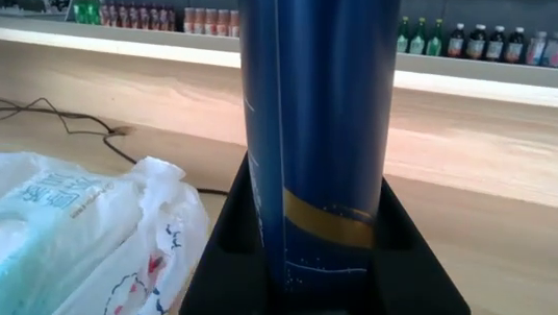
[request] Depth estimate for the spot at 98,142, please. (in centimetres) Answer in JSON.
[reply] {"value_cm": 55.4}
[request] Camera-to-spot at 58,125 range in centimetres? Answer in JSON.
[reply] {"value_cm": 61.3}
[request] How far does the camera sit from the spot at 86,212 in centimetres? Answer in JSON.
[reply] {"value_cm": 26.6}
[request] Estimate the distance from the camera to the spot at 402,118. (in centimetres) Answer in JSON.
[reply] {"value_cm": 45.4}
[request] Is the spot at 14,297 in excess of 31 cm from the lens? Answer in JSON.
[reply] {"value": false}
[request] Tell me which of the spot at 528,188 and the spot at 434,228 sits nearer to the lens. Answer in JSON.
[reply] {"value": "spot at 434,228"}
